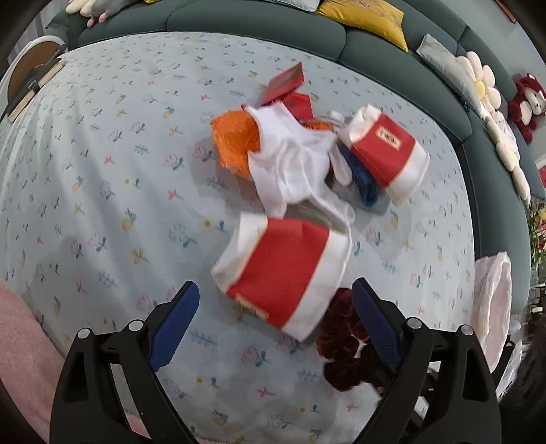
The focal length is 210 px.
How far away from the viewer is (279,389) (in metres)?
0.140

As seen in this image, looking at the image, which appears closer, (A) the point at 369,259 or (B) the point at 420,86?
(A) the point at 369,259

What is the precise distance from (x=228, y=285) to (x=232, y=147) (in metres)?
0.113

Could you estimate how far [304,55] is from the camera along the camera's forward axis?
0.301 meters

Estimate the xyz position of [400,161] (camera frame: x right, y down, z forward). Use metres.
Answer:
(0.117, -0.056, 0.163)

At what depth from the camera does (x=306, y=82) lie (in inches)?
10.50

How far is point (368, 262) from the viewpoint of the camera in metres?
0.193

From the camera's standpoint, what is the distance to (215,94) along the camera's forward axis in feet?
0.735

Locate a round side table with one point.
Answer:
(19, 67)

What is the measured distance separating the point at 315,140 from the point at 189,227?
136mm

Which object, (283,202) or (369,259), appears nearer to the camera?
(283,202)

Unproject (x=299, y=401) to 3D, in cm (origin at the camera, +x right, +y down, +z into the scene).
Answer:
(2.3, 16.2, 13.8)

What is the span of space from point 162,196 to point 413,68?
95.6cm

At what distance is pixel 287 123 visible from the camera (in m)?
0.183

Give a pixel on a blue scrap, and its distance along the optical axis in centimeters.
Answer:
(361, 180), 19.4 centimeters

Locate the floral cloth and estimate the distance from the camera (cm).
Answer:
(102,204), 15.5 cm

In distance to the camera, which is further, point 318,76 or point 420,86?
point 420,86

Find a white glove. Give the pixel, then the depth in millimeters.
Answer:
[290,160], 154 millimeters

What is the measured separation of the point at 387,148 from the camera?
0.555 feet

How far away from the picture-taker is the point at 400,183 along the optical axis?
0.517 feet

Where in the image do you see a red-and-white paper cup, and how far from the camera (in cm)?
(283,273), 14.2 cm

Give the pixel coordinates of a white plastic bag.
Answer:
(491,307)

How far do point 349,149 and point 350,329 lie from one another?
157 mm
